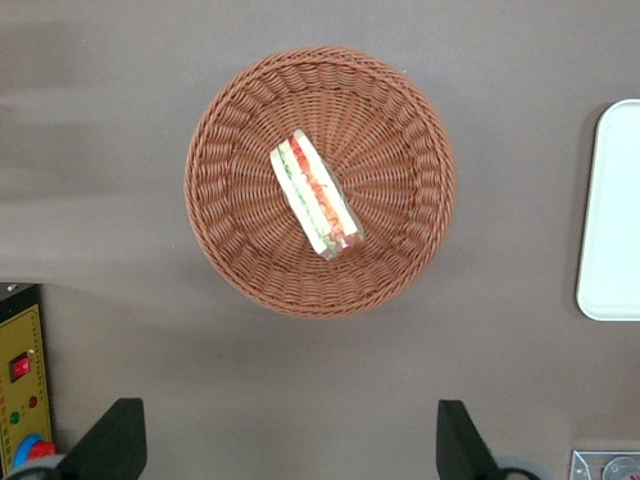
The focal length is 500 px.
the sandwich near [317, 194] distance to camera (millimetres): 497
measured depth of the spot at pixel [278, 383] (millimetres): 647
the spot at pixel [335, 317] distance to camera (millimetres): 566
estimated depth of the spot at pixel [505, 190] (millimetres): 589
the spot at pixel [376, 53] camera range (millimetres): 564
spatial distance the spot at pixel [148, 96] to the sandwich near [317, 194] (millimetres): 245
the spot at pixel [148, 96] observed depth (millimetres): 582
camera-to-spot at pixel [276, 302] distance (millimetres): 567
